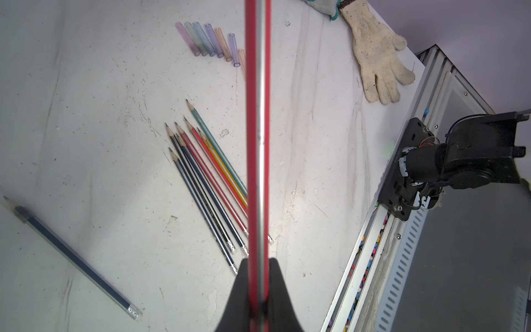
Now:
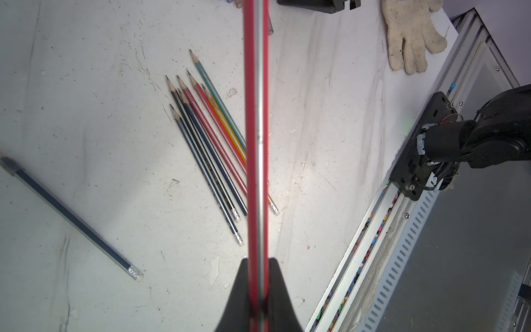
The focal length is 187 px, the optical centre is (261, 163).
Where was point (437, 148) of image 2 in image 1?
[418, 170]
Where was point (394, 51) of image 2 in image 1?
[368, 86]
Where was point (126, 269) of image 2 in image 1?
[126, 308]
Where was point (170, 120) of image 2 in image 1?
[169, 162]
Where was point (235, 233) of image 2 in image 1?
[231, 265]
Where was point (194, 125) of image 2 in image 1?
[190, 164]
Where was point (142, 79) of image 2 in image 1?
[144, 127]
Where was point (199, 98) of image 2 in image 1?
[195, 141]
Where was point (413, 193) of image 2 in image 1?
[401, 213]
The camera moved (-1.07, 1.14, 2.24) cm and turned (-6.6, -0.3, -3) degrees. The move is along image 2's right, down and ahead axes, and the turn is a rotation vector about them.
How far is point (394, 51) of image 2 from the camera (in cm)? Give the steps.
In image 1: (368, 86)
Lens distortion: small, but non-square pixels can throw off triangulation
Estimated depth ≈ 32.8 cm
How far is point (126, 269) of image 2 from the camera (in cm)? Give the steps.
In image 1: (126, 308)
Lens distortion: small, but non-square pixels can throw off triangulation
Estimated depth ≈ 20.6 cm
